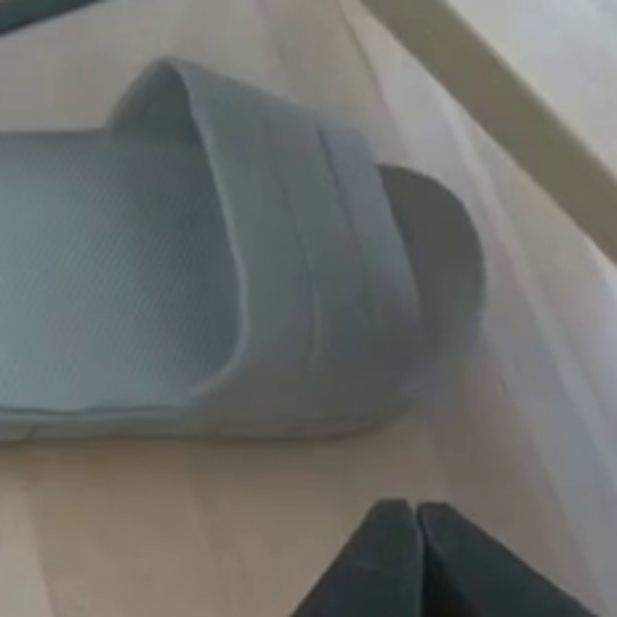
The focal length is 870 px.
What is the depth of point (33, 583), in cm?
21.7
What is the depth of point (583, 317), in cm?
38.2
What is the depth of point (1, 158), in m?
0.24
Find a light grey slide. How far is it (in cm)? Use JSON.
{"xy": [171, 275], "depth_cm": 24.9}
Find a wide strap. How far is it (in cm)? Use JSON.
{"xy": [325, 360], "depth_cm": 23.9}
